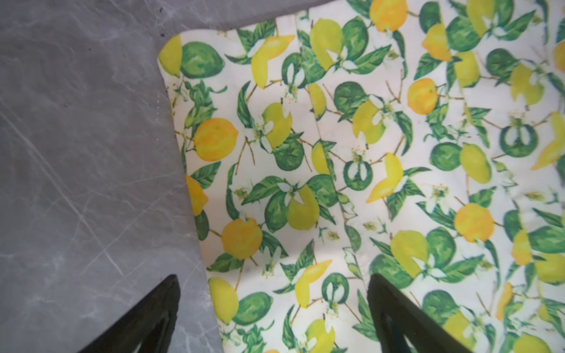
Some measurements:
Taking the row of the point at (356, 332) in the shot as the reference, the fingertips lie above it.
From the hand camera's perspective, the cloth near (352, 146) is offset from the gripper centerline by 0.045 m up.
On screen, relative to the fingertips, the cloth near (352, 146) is higher.
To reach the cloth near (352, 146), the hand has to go right.
